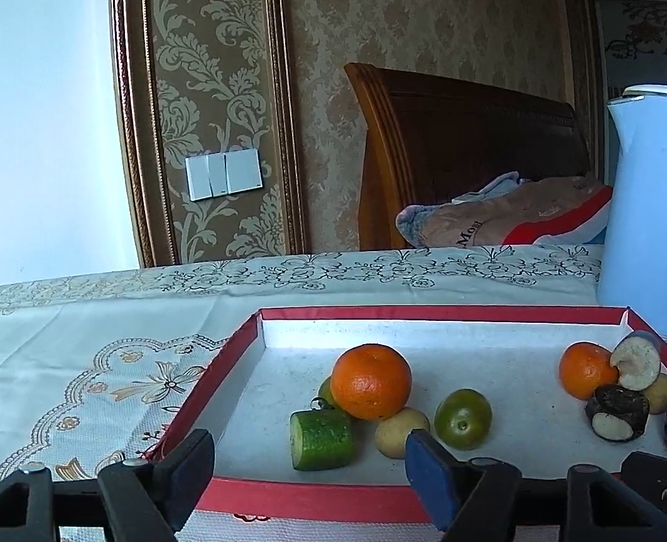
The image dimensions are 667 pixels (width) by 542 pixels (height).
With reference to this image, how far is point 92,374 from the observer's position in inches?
13.94

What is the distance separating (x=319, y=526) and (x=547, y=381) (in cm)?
19.7

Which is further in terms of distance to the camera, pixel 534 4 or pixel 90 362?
pixel 534 4

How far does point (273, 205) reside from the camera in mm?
1076

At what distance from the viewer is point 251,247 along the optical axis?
1.053 m

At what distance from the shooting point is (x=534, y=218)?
1232 mm

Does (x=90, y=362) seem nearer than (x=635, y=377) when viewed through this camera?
No

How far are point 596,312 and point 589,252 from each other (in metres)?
0.322

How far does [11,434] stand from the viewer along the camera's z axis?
10.56 inches

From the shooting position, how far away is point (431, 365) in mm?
340

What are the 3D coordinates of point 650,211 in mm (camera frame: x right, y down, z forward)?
(292, -63, 361)

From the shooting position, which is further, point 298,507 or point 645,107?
point 645,107

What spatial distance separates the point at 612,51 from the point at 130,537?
397.6 centimetres

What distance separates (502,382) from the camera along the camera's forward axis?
1.016 ft

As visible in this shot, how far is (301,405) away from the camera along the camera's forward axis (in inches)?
11.86

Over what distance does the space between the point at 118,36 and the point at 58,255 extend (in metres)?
0.441

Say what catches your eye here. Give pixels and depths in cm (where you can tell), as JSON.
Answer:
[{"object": "green fruit", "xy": [461, 417], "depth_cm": 23.8}, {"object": "wooden chair", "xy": [453, 159], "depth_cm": 141.9}, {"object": "small tan fruit", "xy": [401, 432]}, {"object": "red-rimmed tray", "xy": [315, 501], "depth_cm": 19.3}, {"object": "tablecloth", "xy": [1, 371], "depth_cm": 36.0}]

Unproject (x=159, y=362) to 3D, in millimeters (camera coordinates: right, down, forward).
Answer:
(-148, 75, 376)
